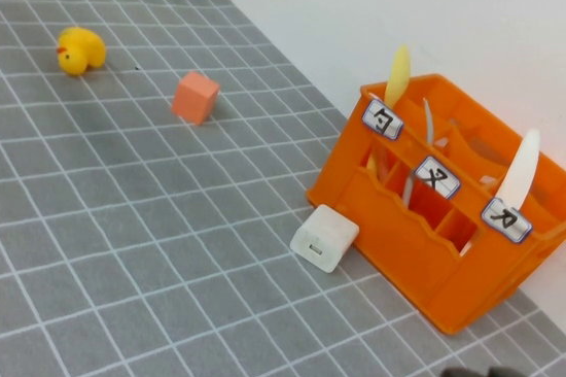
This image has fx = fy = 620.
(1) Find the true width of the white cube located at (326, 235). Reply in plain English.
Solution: About 44 millimetres across.
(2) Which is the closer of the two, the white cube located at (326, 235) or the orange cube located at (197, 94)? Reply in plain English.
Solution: The white cube, I think.
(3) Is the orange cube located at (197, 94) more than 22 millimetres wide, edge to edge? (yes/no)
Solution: yes
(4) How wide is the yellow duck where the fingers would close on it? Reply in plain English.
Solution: It's about 51 millimetres across.
